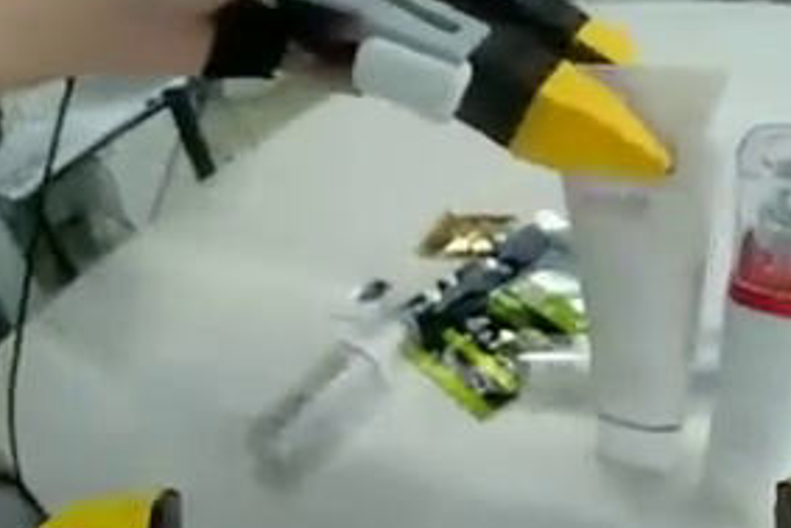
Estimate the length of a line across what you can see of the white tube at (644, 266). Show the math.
Physical size ≈ 4.8 cm
Opposite edges: (576, 261), (706, 272)
Apparent size = √((706 - 576)² + (272 - 261)²) = 130 px
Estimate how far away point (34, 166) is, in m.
0.513
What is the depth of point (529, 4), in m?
0.189
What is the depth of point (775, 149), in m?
0.162
